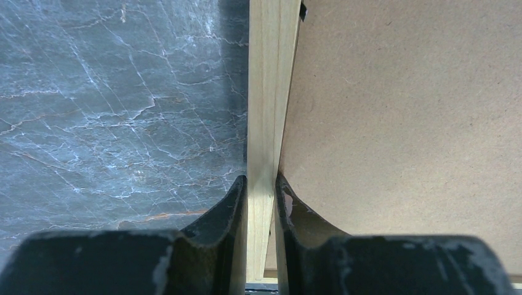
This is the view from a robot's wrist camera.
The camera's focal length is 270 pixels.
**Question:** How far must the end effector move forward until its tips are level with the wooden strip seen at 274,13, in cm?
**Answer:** 0.6 cm

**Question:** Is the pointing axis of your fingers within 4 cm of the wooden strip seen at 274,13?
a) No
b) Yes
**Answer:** a) No

